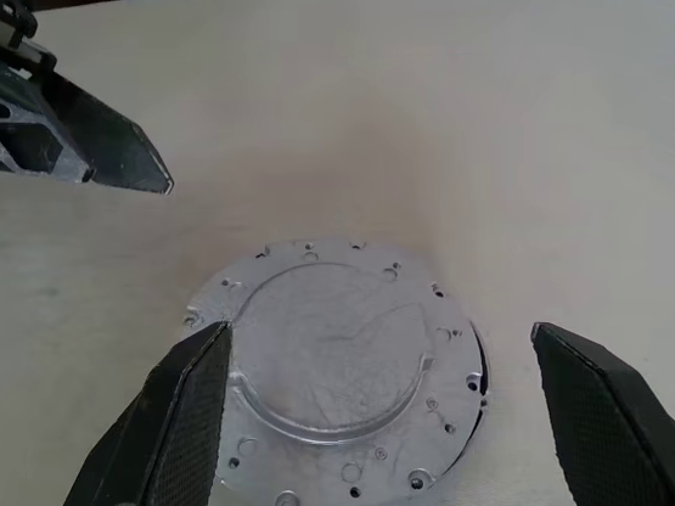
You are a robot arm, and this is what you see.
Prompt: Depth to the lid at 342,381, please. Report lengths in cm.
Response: around 13.4 centimeters

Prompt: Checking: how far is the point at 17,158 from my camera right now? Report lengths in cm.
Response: around 12.7 centimeters

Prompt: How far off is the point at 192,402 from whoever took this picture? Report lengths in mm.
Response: around 75 millimeters

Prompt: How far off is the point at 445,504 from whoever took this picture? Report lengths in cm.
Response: around 13.2 centimeters

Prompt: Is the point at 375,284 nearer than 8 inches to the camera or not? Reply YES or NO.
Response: YES

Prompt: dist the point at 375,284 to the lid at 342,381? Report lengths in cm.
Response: around 3.9 centimeters

